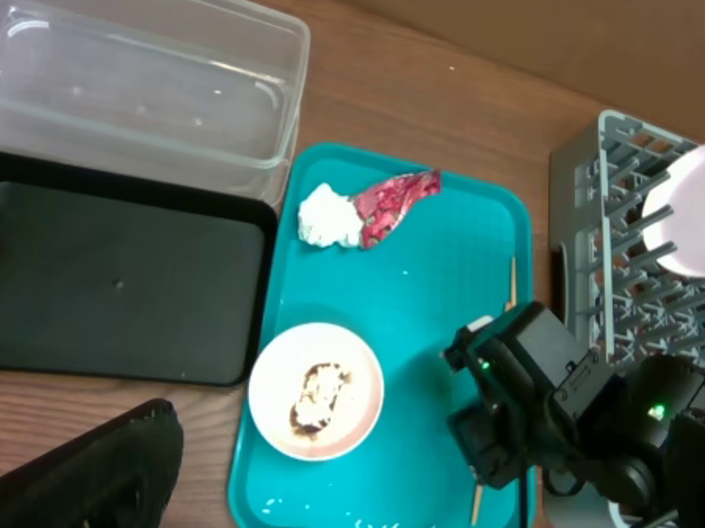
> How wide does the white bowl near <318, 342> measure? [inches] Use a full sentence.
The width of the white bowl near <318, 342> is 4.8 inches.
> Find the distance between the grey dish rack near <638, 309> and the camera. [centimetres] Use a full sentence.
Along the camera's viewing axis, the grey dish rack near <638, 309> is 65.9 centimetres out.
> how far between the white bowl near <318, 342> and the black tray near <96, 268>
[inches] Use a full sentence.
The distance from the white bowl near <318, 342> to the black tray near <96, 268> is 8.5 inches.
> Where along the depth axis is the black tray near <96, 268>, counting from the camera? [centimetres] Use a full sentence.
The depth of the black tray near <96, 268> is 46.8 centimetres.
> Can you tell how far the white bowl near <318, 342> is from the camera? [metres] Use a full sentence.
The depth of the white bowl near <318, 342> is 0.488 metres.
